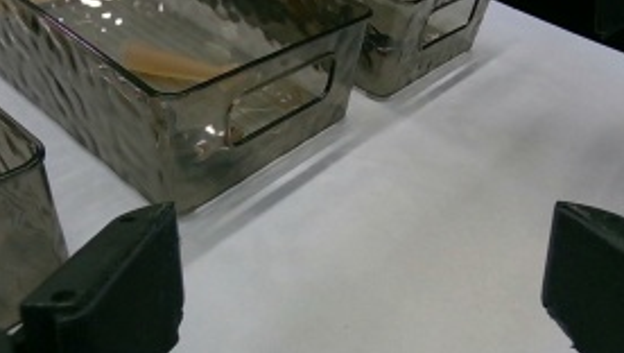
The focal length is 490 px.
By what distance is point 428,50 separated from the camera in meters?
0.37

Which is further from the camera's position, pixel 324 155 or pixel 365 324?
pixel 324 155

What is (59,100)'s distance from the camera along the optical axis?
27.5cm

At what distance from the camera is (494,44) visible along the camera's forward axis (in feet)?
1.54

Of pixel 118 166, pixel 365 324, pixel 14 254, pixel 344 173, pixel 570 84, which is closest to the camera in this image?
pixel 14 254

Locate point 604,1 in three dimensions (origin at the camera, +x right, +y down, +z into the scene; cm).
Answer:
(16.2, -9.7, 26.8)

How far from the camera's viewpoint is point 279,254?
0.25 metres

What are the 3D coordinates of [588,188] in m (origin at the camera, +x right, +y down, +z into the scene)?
(0.185, 0.008, 0.321)

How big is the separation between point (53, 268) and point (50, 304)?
0.15 metres

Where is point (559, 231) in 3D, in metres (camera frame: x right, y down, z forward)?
(0.045, 0.010, 0.088)

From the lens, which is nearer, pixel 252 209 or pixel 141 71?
pixel 252 209

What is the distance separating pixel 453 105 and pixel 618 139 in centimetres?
13.2

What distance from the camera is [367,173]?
303mm

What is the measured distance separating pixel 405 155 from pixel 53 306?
0.28 m

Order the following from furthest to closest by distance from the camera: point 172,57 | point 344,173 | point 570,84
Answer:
point 570,84 → point 172,57 → point 344,173

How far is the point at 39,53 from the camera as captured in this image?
10.39 inches

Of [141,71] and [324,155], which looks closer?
[324,155]

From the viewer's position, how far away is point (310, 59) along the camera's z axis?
0.27 m

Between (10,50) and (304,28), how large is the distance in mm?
177

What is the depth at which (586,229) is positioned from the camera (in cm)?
8.2

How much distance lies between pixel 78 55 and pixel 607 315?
0.777 ft

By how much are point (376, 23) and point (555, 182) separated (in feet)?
0.52

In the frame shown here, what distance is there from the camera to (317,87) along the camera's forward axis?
1.023ft
